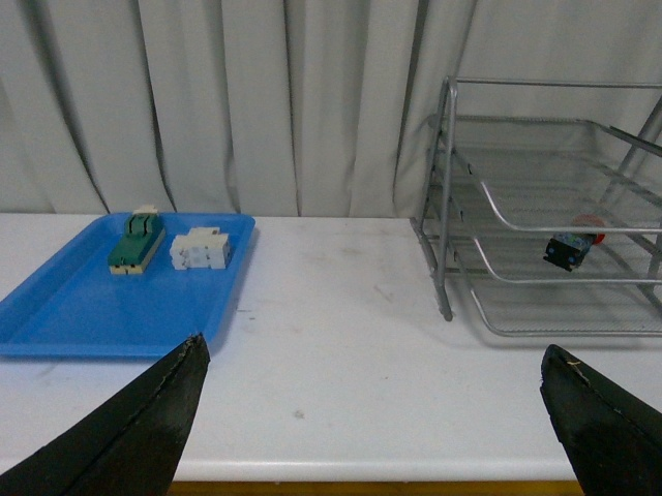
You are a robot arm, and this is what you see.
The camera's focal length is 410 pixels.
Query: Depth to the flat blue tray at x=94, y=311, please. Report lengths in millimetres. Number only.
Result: 518
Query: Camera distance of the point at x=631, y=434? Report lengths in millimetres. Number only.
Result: 72
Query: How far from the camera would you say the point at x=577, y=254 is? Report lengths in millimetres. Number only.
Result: 515
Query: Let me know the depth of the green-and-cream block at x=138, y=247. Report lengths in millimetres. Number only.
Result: 593
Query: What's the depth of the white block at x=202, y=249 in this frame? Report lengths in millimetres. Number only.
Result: 585
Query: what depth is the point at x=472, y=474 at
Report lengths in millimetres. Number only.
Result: 347
